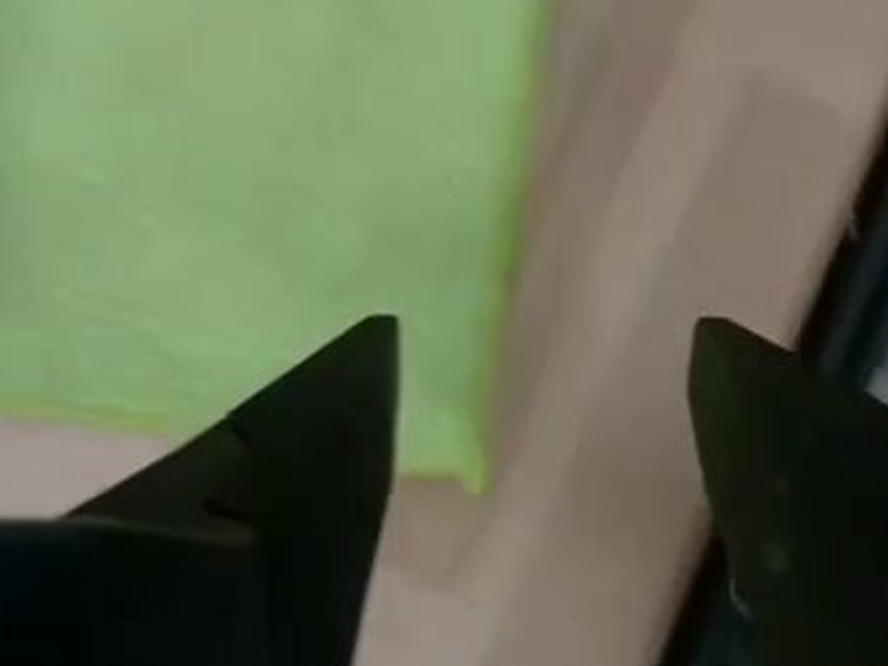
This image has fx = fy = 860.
Input: How far left or right, up or down, and forward or back must the fingertips move to reach the fluffy lime green microfiber towel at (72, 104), in centimeters? Reply in plain English.
Output: Shift 12.2 cm to the left, 0.4 cm up and 13.8 cm forward.
